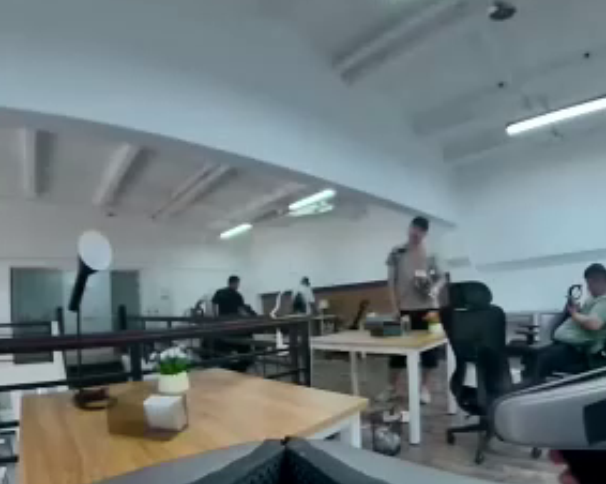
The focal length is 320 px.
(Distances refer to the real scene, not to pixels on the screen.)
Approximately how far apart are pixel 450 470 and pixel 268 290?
5.150m

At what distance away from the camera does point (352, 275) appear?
5.769 metres

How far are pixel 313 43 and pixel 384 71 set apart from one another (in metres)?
0.877

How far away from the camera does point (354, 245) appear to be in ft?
19.203

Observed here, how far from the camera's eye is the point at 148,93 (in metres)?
1.886

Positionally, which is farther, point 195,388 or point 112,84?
point 112,84

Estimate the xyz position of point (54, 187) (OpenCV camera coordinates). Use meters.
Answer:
(-4.652, -1.152, 5.196)

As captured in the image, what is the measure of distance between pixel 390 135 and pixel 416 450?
339.1 centimetres

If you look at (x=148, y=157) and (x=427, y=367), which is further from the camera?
(x=148, y=157)

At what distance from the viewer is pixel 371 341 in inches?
103.16

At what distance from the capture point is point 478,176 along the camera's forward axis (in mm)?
4877

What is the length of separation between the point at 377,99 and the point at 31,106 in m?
3.591

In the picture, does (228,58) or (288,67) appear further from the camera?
(288,67)

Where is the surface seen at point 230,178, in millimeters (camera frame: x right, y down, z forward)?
(-1250, -1117, 5566)

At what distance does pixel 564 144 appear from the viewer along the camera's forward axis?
3.977 meters

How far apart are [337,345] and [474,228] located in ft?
11.143

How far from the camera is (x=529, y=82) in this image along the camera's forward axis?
3.369m

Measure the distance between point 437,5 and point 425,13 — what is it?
148 millimetres

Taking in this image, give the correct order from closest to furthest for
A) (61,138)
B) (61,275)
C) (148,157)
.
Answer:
(61,138) → (148,157) → (61,275)

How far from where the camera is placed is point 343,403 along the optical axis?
101.9cm

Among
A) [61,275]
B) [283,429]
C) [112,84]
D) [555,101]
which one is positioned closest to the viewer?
[283,429]

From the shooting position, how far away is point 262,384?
4.306ft

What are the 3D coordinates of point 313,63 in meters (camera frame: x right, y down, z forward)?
(0.127, -1.824, 3.158)
